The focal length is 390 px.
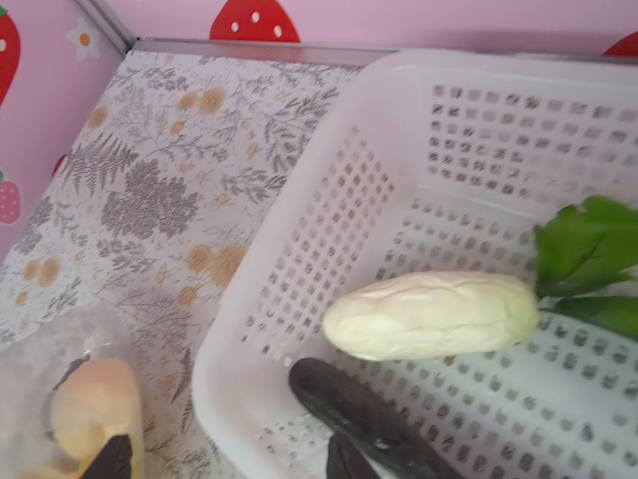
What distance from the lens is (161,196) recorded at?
17.56 inches

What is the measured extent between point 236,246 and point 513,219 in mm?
234

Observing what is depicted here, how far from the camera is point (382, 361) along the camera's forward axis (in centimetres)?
31.7

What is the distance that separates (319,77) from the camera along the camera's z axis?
0.44 metres

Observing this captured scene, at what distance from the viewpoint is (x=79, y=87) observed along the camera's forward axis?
58.7 centimetres

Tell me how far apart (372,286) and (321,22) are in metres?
0.31

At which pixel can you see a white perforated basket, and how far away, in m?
[251,367], 0.270 m

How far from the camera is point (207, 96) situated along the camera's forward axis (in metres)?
0.49

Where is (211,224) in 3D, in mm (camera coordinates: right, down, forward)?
(-119, -15, 410)

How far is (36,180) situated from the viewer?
0.56 metres

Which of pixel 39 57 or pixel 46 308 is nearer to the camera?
pixel 46 308

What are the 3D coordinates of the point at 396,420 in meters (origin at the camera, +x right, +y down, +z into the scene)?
(0.047, 0.111, 0.276)

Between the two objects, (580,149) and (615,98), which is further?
(580,149)

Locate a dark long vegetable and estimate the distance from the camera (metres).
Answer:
[401,451], 0.263 metres

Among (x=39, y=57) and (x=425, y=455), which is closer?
(x=425, y=455)

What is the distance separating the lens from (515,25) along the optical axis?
0.38 meters

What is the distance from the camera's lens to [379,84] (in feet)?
0.95

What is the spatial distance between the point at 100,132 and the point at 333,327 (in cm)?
46.3

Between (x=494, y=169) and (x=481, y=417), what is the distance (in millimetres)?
163
